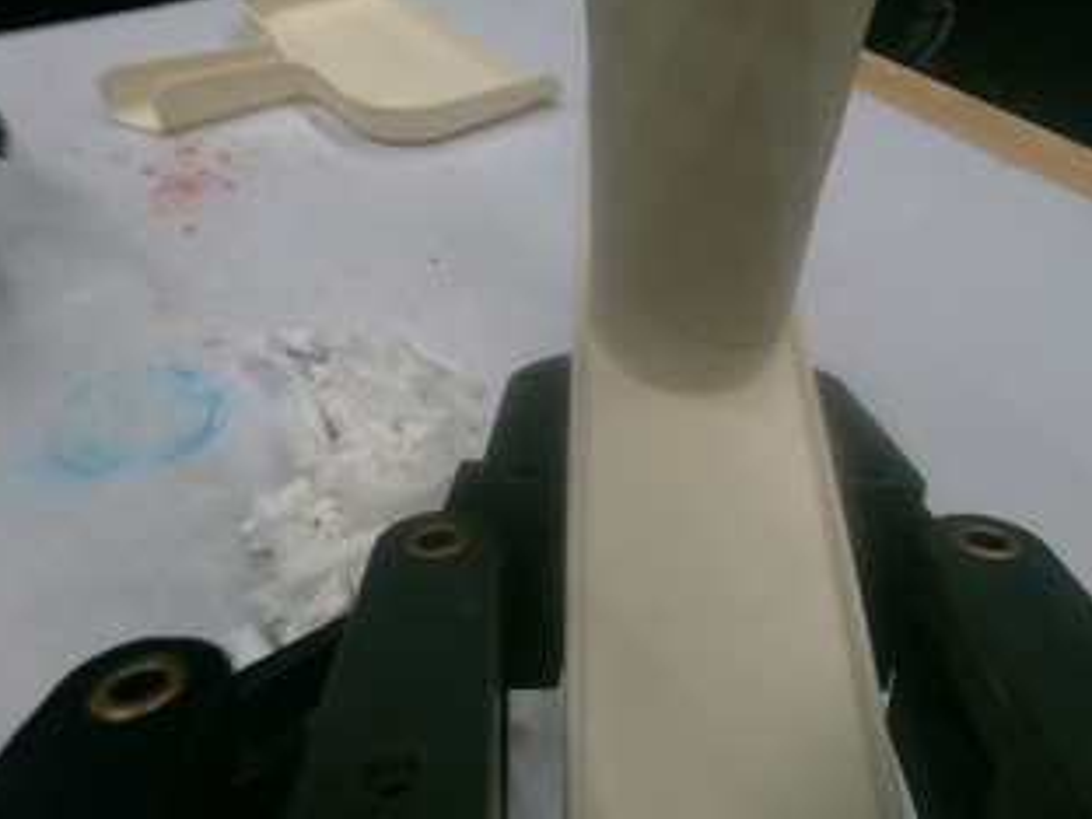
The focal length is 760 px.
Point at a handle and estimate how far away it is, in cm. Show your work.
Position in the image: (169, 92)
Edges: (107, 106), (306, 67)
Size in the image = √((306 − 107)² + (106 − 67)²) = 203 px
True size ≈ 8.9 cm
Depth = focal length × true size / size in the image = 760 × 8.9 / 203 = 33.3 cm
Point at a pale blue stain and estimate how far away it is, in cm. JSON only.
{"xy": [141, 418], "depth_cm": 23.3}
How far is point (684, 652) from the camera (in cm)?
7.1
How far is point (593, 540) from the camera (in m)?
0.08
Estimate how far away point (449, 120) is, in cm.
34.7
